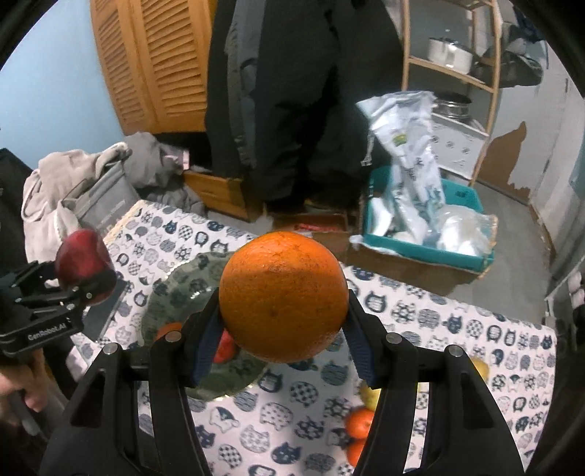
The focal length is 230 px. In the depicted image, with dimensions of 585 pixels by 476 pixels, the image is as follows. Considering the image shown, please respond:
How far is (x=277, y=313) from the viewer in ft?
0.284

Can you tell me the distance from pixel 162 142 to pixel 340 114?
83.7 centimetres

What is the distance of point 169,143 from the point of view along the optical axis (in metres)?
0.913

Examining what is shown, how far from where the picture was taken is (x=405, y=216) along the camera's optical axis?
0.468m

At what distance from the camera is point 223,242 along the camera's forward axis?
436 millimetres

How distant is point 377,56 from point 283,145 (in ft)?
1.101

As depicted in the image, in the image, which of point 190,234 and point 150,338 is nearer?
point 150,338

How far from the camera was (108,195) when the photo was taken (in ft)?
1.636

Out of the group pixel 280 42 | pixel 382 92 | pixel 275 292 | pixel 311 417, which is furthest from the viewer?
pixel 382 92

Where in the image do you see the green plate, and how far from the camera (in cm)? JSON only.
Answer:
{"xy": [176, 293], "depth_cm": 38.7}

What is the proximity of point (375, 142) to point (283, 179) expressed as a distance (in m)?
0.250

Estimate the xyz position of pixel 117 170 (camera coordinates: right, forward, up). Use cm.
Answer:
(-47.8, 50.6, 19.4)

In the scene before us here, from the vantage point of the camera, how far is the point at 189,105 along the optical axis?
635 mm

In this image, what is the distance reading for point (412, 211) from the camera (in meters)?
0.469

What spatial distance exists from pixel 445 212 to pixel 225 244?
493 millimetres

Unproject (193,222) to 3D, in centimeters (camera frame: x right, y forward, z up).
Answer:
(-19.8, 47.3, 3.3)

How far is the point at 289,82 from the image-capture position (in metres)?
0.386

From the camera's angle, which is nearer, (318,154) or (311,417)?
(311,417)
